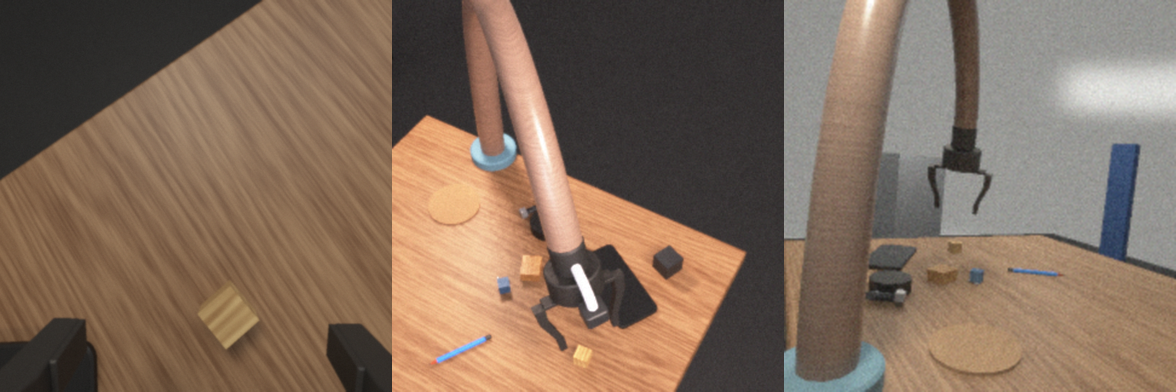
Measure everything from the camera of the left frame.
Relative to the camera, the cube near 228,314 sits at a depth of 6.5 inches.
When point 114,300 and point 22,5 are compared by camera distance, the farther is point 22,5.
Point 160,302 lies at roughly 7.6 inches from the camera.
Point 273,345 appears at a camera distance of 7.2 inches.
The cube near 228,314 lies at a distance from point 22,5 of about 62.1 inches.
